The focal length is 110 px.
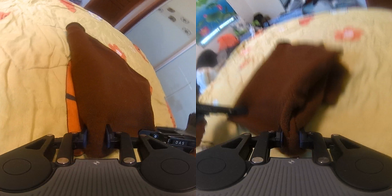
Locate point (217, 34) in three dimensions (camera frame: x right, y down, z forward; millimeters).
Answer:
(-1647, -1408, 1735)

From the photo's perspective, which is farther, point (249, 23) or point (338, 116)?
point (249, 23)

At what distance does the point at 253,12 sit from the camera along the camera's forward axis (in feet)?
7.606

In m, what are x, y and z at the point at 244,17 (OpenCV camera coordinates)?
(-1.264, -2.127, 2.161)

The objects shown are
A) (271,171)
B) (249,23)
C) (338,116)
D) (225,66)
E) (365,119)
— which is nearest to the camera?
(271,171)

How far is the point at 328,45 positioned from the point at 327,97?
0.185 m

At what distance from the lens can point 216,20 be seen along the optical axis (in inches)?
62.31

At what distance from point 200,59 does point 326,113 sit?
46.78 inches

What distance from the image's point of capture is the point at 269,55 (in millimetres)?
285

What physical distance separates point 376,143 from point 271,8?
3.188m

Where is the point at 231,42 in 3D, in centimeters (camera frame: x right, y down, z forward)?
(-88.9, -81.0, 129.0)

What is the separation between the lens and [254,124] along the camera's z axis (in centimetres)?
17.4

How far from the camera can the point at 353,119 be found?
14.5cm

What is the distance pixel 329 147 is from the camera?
0.082 m

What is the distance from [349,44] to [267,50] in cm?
33.8

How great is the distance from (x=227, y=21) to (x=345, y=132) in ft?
9.704

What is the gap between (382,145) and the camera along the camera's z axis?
0.338 feet

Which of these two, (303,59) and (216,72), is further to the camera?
(216,72)

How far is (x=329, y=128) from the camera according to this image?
0.512 feet

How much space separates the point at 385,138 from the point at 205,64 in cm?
119.4

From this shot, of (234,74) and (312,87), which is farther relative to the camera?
(234,74)

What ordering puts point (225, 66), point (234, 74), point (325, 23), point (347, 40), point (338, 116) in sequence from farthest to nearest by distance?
point (225, 66) → point (234, 74) → point (325, 23) → point (347, 40) → point (338, 116)

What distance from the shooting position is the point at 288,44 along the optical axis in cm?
29.4
